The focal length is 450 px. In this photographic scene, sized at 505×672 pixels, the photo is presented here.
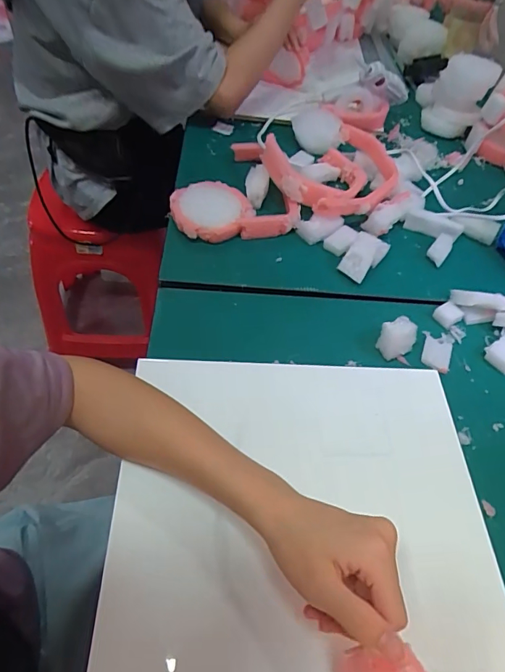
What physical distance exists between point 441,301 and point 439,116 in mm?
418

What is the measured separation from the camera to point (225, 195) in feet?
1.853

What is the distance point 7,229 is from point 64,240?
791 millimetres

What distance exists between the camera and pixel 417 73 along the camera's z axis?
0.847 metres

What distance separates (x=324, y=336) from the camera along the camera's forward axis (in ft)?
1.826

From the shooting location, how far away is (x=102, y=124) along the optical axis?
73.3 cm

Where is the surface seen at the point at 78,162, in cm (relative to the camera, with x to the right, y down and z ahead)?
(-30.8, -30.8, 78.8)

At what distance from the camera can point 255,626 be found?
307 millimetres

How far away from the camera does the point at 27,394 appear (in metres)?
0.312

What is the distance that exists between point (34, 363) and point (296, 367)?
0.753ft

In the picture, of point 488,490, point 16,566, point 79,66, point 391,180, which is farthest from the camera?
point 79,66

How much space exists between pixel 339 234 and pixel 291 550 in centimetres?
39.5

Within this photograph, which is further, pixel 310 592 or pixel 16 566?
pixel 16 566

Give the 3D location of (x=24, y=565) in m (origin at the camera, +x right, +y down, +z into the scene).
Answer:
(-0.240, 0.241, 0.468)

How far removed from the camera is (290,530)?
0.268 metres

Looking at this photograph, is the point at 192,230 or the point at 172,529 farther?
the point at 192,230

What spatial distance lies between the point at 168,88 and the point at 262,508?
601 millimetres

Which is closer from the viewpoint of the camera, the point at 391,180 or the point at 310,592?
the point at 310,592

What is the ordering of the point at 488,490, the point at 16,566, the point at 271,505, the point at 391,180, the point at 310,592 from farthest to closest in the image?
1. the point at 391,180
2. the point at 16,566
3. the point at 488,490
4. the point at 271,505
5. the point at 310,592

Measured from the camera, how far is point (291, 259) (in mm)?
546

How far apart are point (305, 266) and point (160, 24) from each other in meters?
0.377

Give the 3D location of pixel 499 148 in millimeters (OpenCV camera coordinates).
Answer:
(381, -290, 686)

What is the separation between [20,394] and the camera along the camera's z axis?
308 mm
